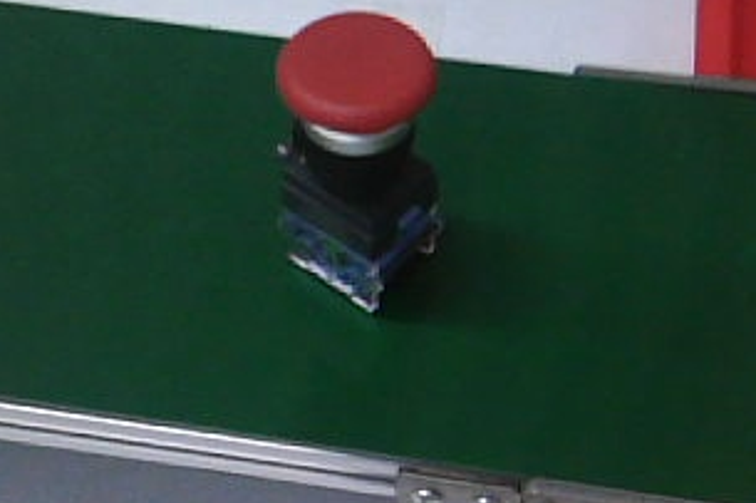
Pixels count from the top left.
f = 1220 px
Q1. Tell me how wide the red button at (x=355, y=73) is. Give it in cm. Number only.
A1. 3.7

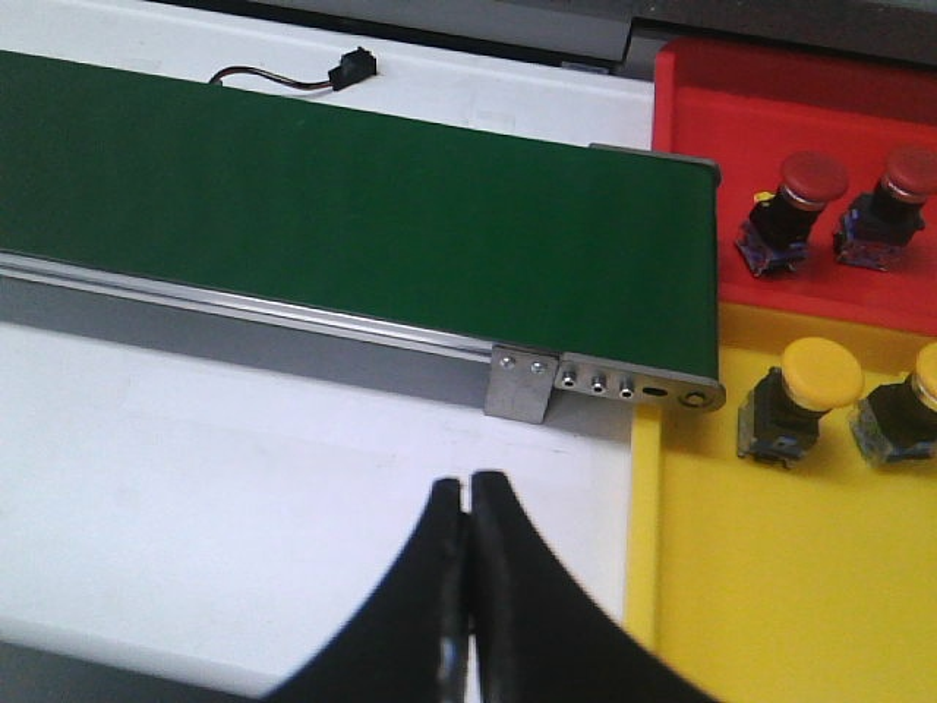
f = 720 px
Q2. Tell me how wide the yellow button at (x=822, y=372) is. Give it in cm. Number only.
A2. 3.6

